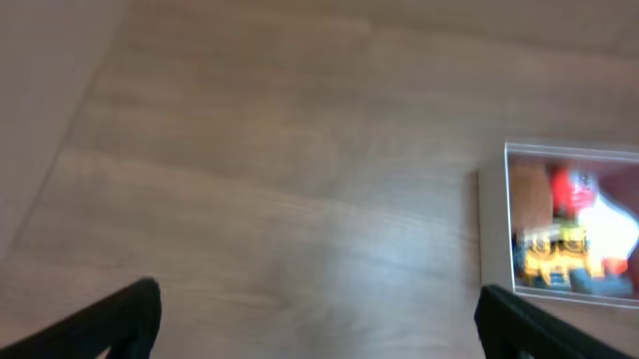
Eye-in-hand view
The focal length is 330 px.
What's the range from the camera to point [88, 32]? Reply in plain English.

Relative to the camera, point [88, 32] sits at a depth of 65.1 cm.

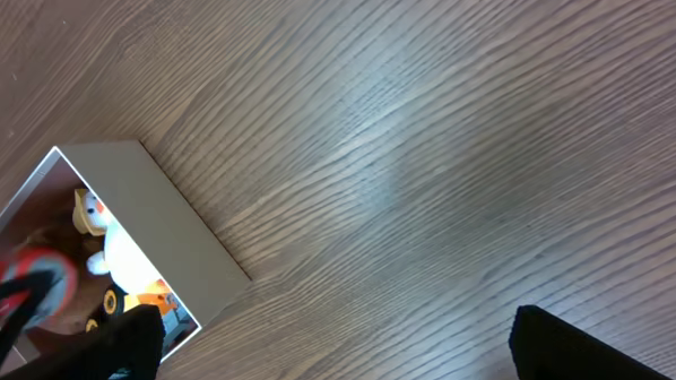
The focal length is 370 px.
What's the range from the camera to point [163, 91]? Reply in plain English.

Relative to the camera, point [163, 91] sits at a depth of 36.4 cm.

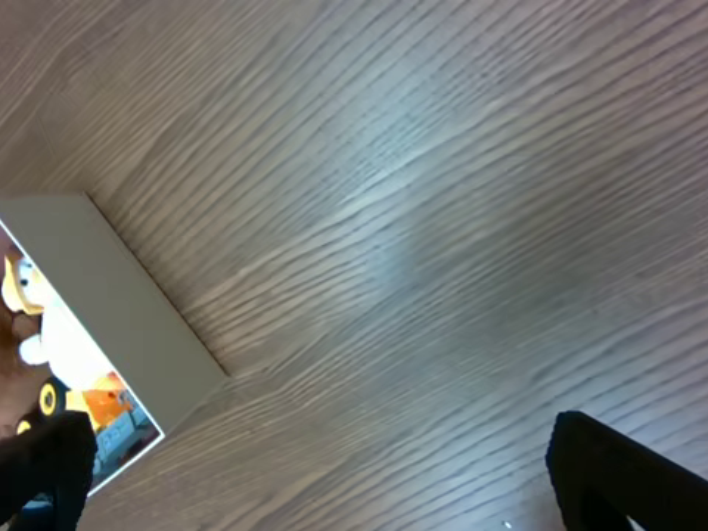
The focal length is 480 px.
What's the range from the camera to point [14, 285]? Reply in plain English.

Relative to the camera, point [14, 285] sits at a depth of 33.8 cm.

